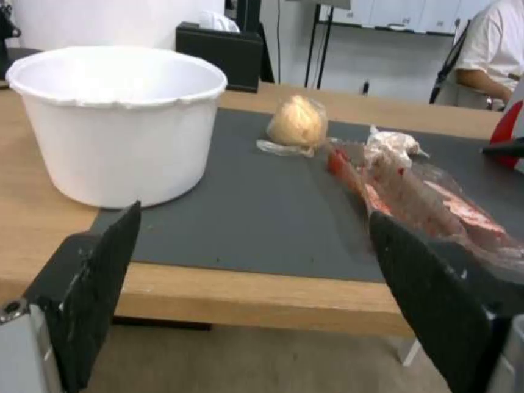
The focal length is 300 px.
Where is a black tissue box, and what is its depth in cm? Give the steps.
Position in the image: (236, 52)
Edges: (176, 51), (261, 64)
Apparent span = √((261 - 176)² + (64 - 51)²) = 86 px
Physical span ≈ 19.3 cm
Distance = focal length × physical span / apparent span = 300 × 19.3 / 86 = 67.3 cm
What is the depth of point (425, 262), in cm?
9.4
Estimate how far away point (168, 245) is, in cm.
28.6
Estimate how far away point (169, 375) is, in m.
1.052
